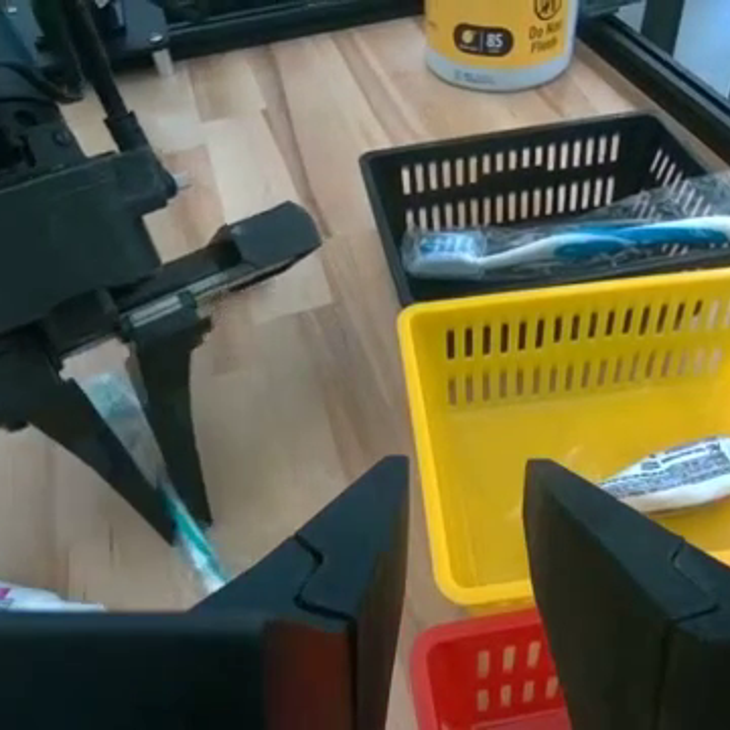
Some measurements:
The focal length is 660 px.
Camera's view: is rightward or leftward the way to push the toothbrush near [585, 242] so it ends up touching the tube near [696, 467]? rightward
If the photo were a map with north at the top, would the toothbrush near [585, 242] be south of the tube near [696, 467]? no
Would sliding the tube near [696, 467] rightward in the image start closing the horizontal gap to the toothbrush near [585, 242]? no
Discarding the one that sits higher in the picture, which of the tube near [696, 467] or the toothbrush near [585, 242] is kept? the tube
